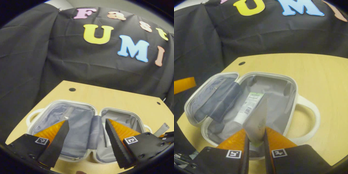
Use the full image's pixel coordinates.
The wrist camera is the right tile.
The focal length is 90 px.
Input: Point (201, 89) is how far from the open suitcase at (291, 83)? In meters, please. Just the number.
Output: 0.353
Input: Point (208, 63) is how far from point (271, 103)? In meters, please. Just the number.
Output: 0.983
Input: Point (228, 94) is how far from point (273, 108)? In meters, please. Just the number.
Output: 0.146
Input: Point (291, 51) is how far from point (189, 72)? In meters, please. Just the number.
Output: 1.078
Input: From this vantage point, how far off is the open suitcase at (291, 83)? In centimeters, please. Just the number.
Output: 26.6
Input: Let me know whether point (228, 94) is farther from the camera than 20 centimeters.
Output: Yes
